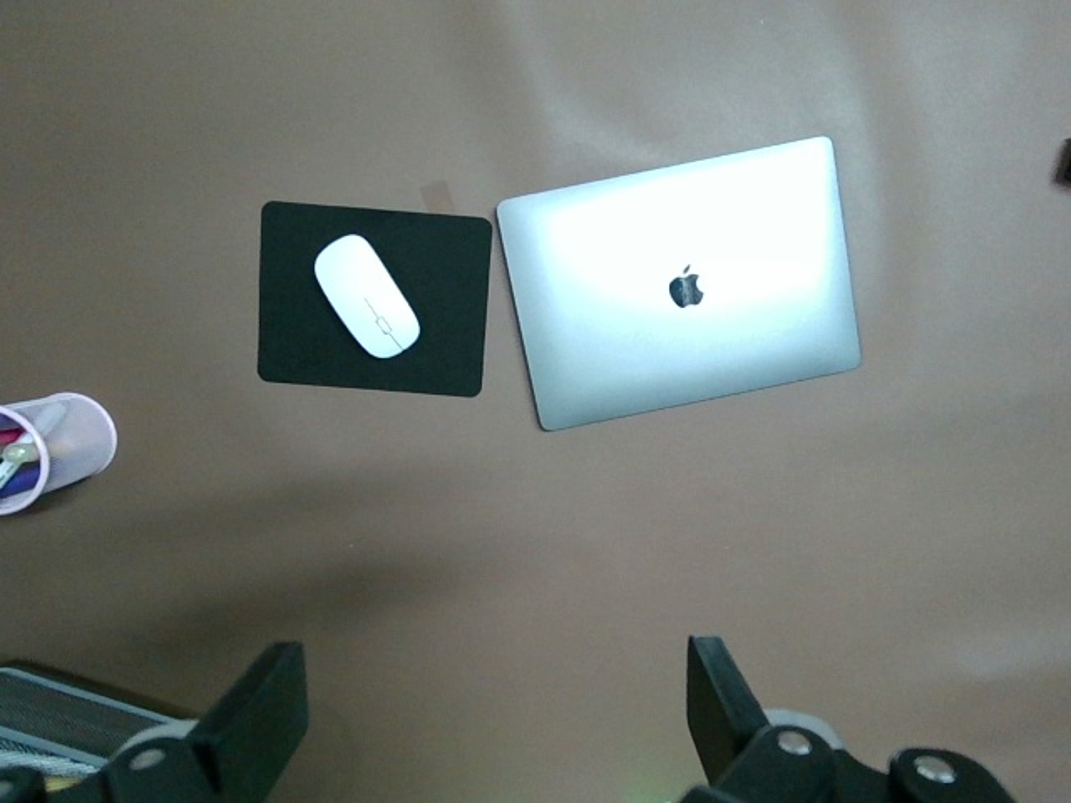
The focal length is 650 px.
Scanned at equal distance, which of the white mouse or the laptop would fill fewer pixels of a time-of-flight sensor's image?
The white mouse

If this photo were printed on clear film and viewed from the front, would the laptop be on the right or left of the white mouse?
Right

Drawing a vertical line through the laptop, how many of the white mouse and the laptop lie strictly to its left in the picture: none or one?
One

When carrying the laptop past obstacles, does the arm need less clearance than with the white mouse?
No

